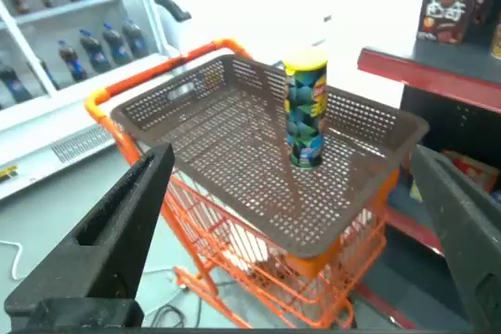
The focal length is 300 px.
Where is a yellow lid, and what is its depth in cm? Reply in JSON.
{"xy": [308, 59], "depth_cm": 43.6}
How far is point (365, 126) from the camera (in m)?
0.591
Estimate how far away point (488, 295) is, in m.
0.081
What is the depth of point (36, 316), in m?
0.059
